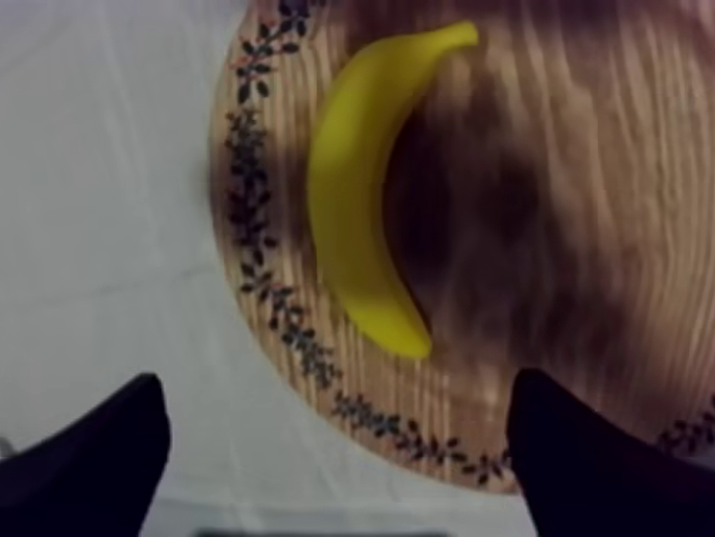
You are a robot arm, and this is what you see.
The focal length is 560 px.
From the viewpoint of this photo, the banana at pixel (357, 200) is 22.3 cm away.
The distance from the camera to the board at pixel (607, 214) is 22.4 cm.
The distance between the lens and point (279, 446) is 32.8 cm.
